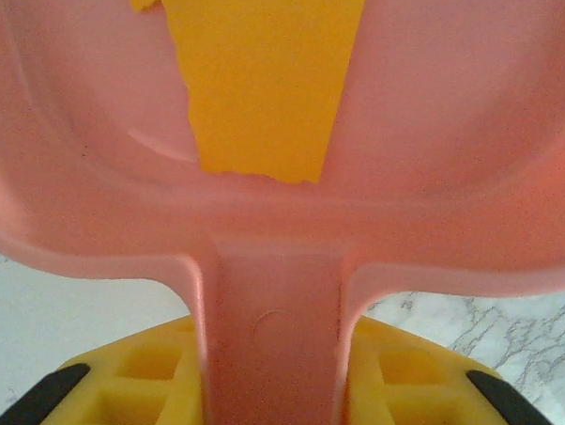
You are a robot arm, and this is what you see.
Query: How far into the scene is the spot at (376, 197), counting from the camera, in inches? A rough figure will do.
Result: about 3 in
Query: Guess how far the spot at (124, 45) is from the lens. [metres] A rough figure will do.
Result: about 0.08 m
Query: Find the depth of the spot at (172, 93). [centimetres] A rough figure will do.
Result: about 8 cm
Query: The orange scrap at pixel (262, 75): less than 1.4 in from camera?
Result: no
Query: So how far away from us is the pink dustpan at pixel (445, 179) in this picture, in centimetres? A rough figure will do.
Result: about 8 cm
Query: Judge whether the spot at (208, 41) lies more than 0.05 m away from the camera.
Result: yes
